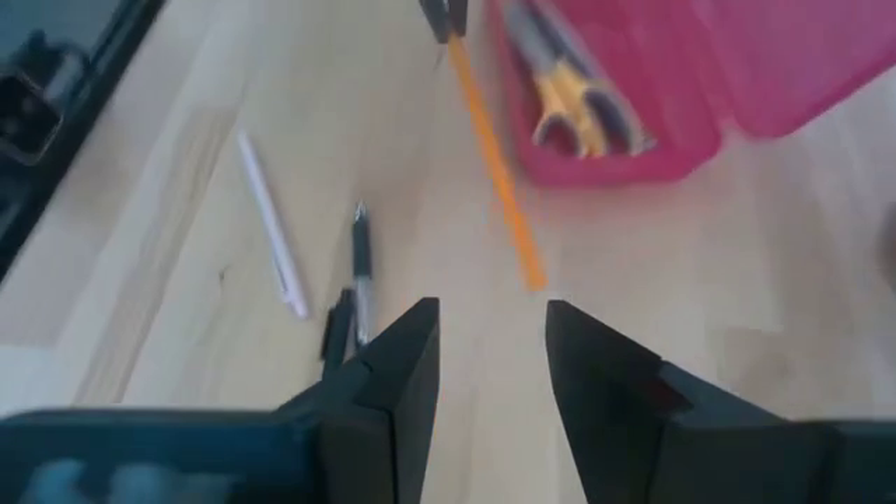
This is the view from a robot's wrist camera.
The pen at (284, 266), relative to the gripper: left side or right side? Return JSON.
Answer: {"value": "left"}
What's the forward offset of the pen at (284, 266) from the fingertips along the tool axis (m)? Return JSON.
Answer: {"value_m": 0.150}
